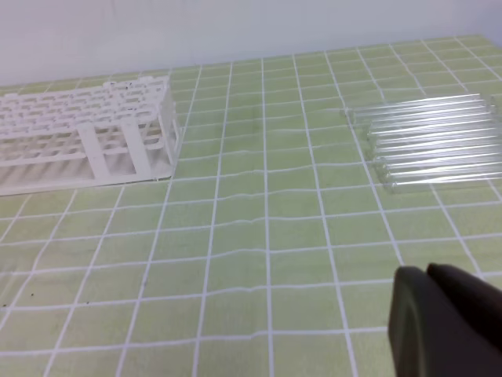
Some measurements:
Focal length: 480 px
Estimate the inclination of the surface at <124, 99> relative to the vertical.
90 deg

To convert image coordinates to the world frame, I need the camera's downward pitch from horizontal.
33 deg

